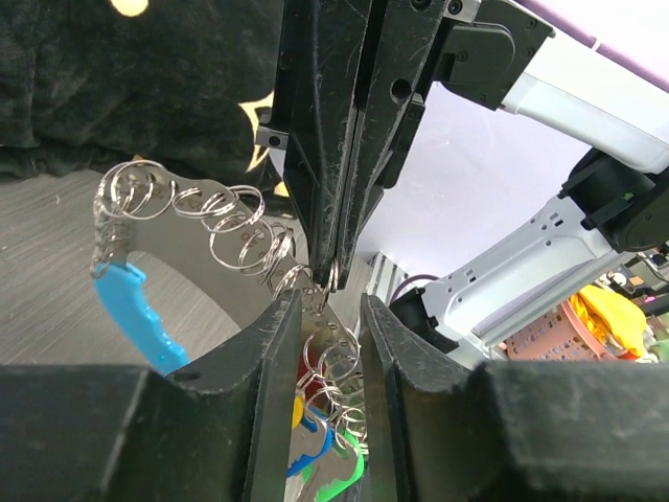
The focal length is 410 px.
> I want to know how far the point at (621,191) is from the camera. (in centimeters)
From the viewpoint of this photo, the point at (621,191) is 37.3 cm away.
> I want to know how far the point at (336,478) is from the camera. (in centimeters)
From the viewpoint of this photo, the point at (336,478) is 19.7 cm away.
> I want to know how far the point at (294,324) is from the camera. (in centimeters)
From the viewpoint of this photo, the point at (294,324) is 12.2 cm away.
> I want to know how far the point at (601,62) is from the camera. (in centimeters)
From the viewpoint of this photo, the point at (601,62) is 27.6 cm away.
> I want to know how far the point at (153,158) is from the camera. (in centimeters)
From the viewpoint of this photo, the point at (153,158) is 54.8 cm away.
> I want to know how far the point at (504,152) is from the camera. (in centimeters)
From the viewpoint of this photo, the point at (504,152) is 70.5 cm away.
